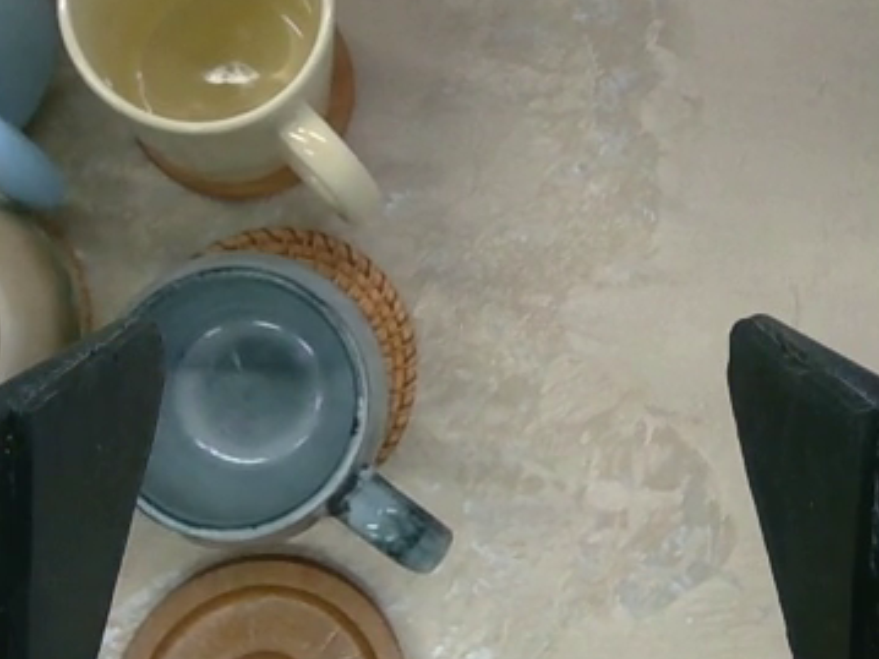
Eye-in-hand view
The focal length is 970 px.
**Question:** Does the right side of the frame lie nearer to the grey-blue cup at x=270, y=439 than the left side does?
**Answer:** No

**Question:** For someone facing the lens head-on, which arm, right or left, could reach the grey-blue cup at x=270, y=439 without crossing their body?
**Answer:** Right

